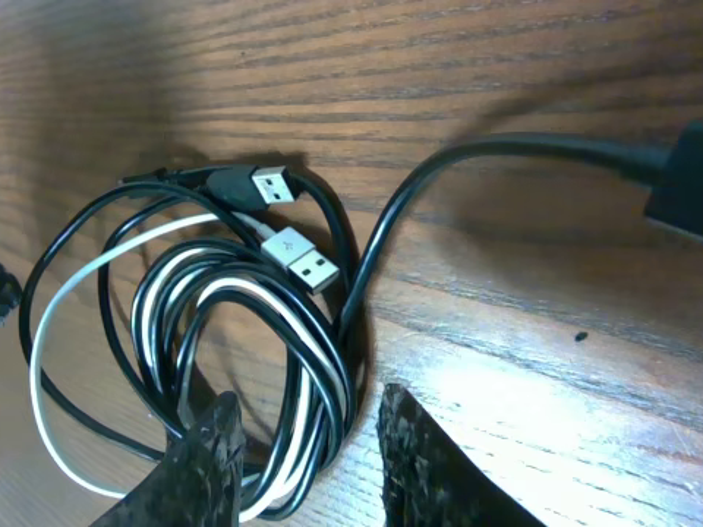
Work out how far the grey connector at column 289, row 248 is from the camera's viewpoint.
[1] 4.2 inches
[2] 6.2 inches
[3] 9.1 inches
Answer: 2
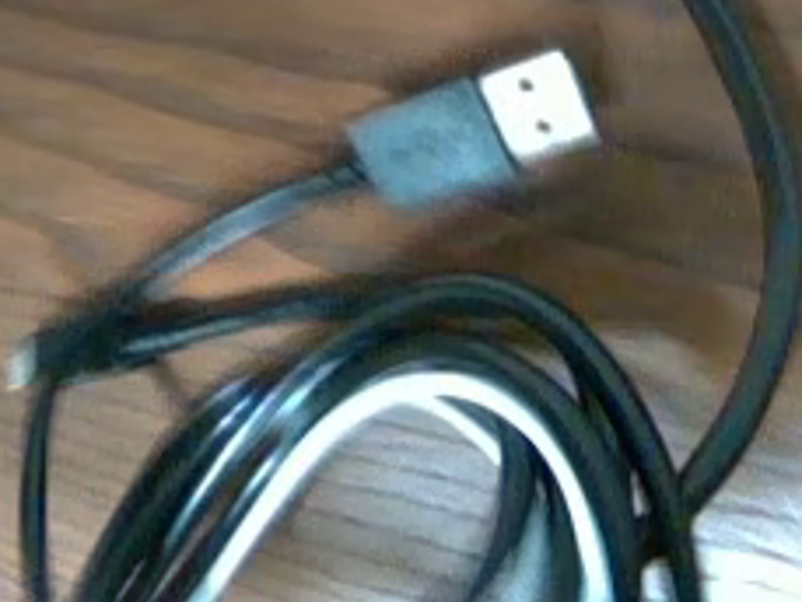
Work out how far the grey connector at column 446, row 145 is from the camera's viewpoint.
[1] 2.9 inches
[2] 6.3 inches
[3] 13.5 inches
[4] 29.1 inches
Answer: 2
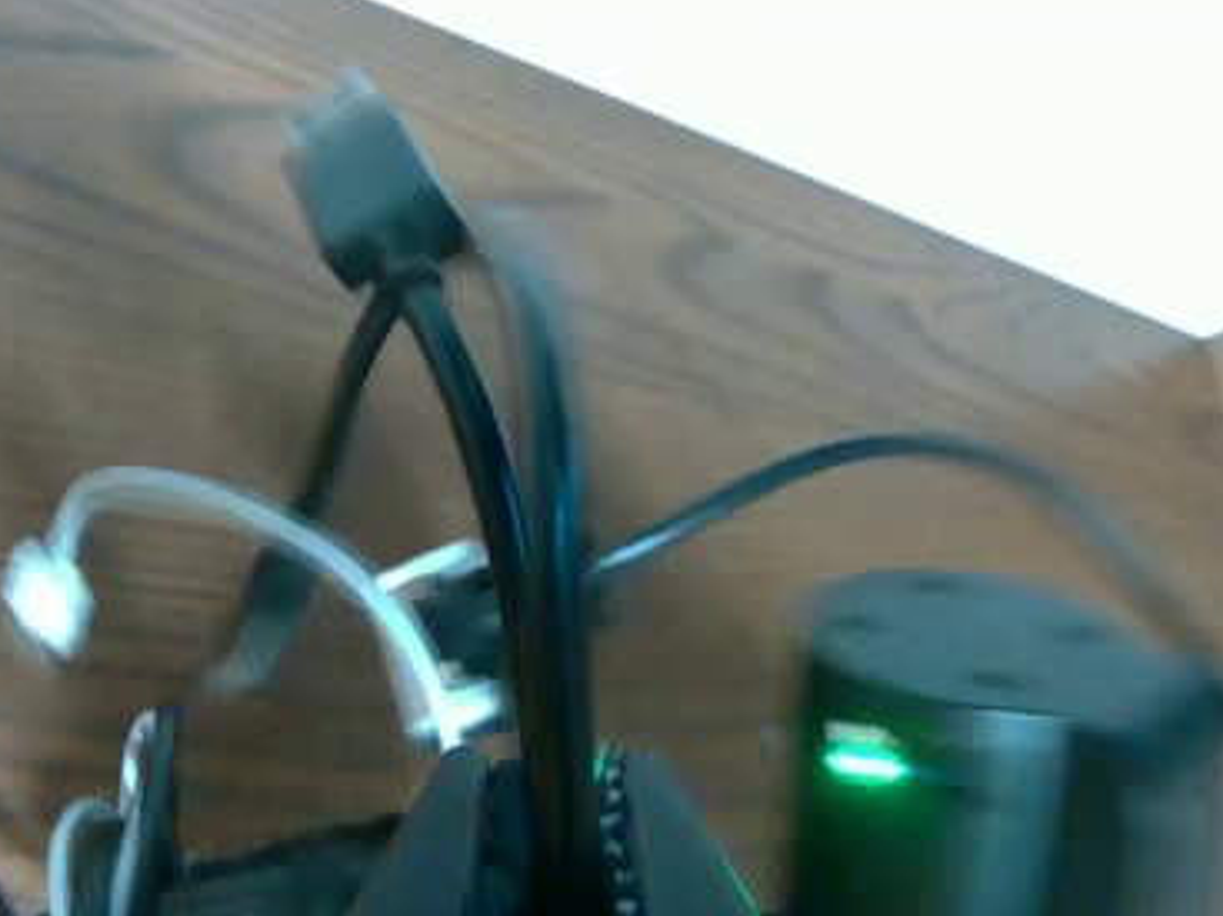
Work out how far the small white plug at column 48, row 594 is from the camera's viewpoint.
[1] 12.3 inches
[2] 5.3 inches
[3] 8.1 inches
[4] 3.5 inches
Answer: 1
